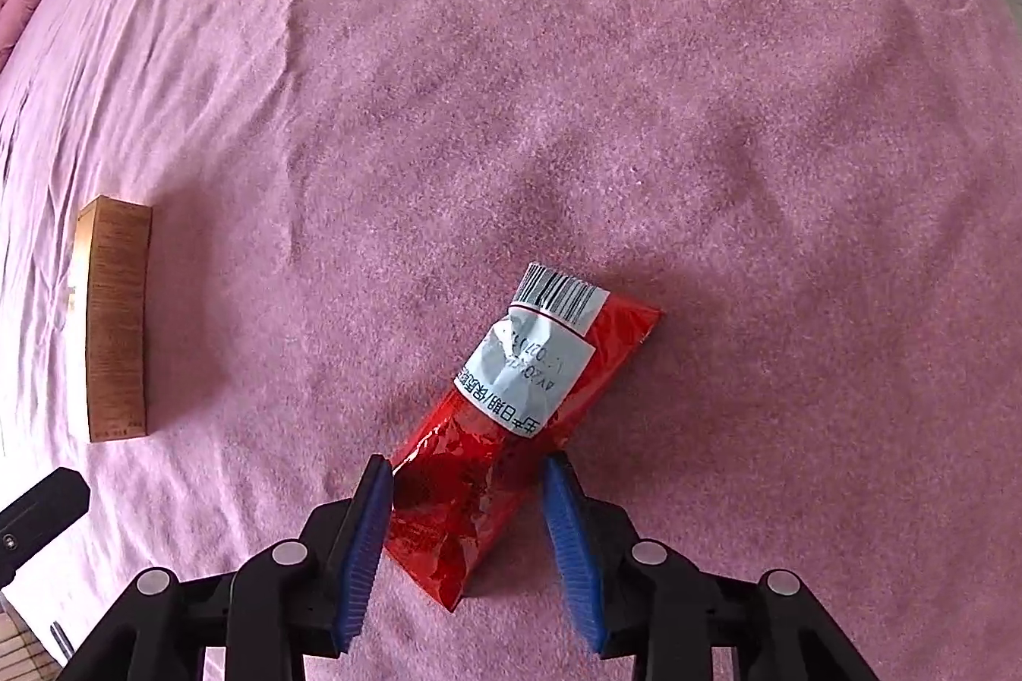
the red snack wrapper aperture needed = 0.03 m
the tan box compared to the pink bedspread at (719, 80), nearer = The pink bedspread
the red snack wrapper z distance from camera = 0.12 m
